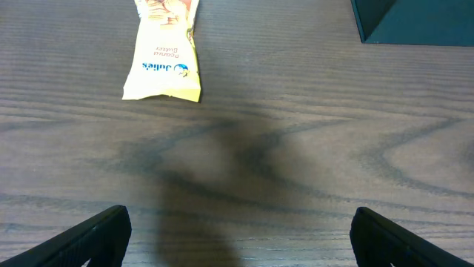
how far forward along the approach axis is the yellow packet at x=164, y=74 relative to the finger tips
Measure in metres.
0.137 metres.

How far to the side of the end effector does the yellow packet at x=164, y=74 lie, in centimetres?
6.4 centimetres to the left.

